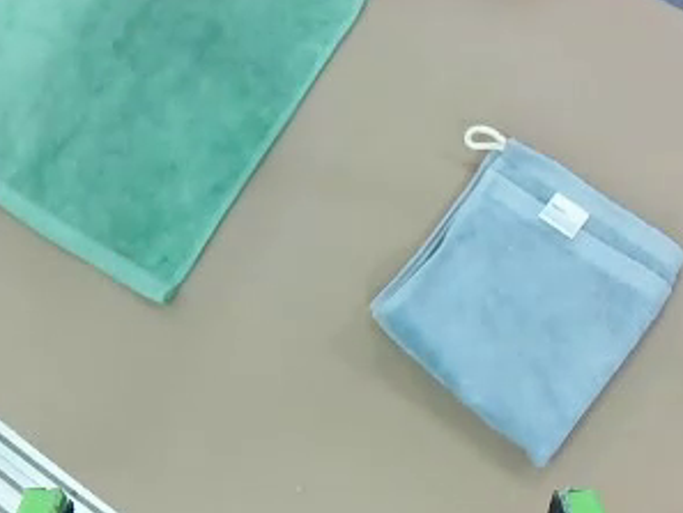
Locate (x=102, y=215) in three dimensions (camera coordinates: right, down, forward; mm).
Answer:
(-198, -35, 672)

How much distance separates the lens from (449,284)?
23.52 inches

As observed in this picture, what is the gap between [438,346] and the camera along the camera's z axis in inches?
22.97

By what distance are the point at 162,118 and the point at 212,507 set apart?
0.32 metres

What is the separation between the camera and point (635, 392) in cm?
58.6

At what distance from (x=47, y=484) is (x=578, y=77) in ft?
2.01

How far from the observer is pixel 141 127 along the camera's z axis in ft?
2.26

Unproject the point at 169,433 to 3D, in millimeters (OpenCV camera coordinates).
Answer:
(-131, 135, 618)

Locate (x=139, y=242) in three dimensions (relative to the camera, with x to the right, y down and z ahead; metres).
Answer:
(-0.163, -0.011, 0.661)

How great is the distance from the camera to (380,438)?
0.60m

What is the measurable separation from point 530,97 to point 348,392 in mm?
276

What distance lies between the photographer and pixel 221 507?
598mm

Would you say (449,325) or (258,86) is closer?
(449,325)

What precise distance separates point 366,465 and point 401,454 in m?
0.03

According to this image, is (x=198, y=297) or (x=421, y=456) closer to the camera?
(x=421, y=456)

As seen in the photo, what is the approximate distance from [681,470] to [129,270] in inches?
17.89

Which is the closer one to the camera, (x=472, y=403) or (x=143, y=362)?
(x=472, y=403)

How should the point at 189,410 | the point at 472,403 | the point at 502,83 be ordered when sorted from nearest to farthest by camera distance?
the point at 472,403 < the point at 189,410 < the point at 502,83

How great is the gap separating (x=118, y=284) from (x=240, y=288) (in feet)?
0.34

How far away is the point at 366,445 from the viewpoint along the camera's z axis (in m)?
0.60

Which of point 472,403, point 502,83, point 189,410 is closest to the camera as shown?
point 472,403

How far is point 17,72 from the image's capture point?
72.2 cm

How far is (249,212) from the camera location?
657mm
